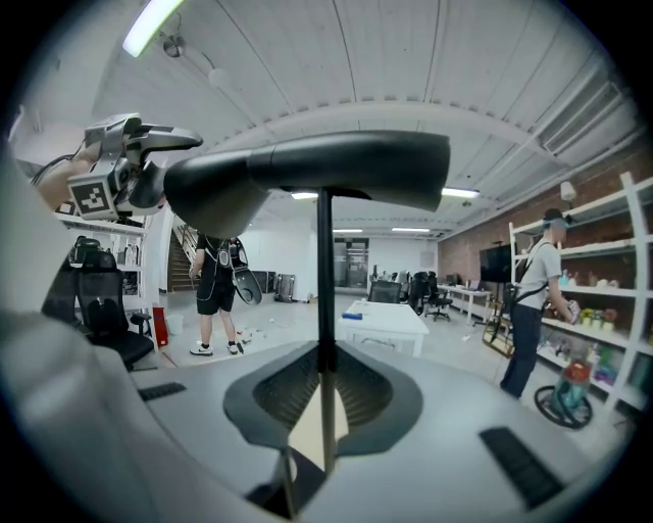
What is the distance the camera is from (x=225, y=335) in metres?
1.988

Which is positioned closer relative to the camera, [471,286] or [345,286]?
[471,286]

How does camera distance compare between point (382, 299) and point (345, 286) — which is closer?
point (382, 299)

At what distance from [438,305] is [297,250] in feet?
13.507

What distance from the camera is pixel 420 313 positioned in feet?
8.666

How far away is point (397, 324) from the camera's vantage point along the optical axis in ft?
3.199

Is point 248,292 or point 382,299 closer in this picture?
point 248,292

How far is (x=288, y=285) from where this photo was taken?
462.5cm

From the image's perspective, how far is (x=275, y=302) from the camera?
4442 mm

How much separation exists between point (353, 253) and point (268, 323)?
3.364 meters

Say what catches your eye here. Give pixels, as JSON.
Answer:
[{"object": "thin stem", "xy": [323, 266]}]

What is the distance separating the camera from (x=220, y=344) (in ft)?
5.603

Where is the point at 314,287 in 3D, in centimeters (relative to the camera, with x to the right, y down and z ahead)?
(-49.4, 68.4, 500.0)

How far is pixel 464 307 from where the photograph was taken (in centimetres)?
333.3

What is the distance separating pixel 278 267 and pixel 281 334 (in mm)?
2682

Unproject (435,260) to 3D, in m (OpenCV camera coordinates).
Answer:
(3.542, -0.198, 4.574)

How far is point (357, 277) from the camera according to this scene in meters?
5.007

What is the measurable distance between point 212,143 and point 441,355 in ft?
14.999
